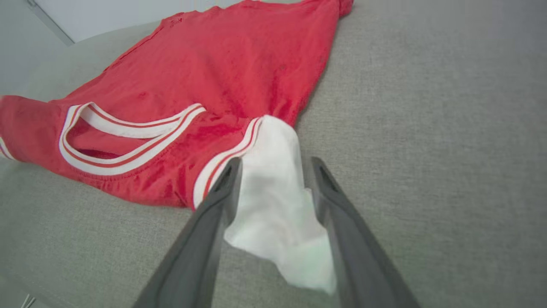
Operator: Report the depth value at the point at (165, 237). Measure in meters.
Robot: 0.164 meters
Operator: the point at (416, 169) or the point at (107, 15) nearer to camera
Robot: The point at (416, 169)
Operator: What's the front-to-back distance from the point at (490, 297) to the point at (254, 91), relative to the camera in meters?
Robot: 0.101 meters
Operator: What's the z-distance of the point at (293, 22) from the camera in meters?
Robot: 0.270 meters
Operator: Give the depth of the point at (199, 251) relative to the camera. Measure in meters.
Robot: 0.066 meters
Operator: Compute the norm of the vector from the point at (293, 22) to the point at (107, 15). Measure in meters.
Robot: 0.764 meters
